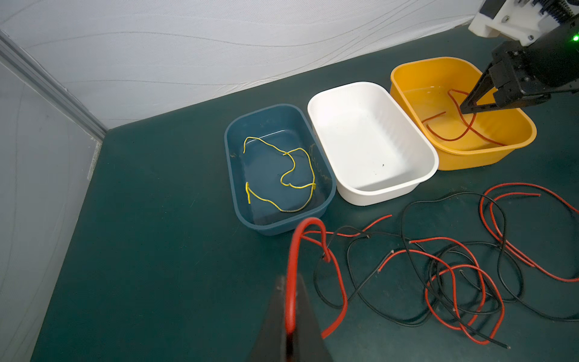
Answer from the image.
1. How much distance separates the camera from point (248, 346)?
about 277 mm
2. camera to point (237, 297) distance pls
about 310 mm
3. Find which of point (374, 188) and point (422, 240) lies farther from the camera.
point (374, 188)
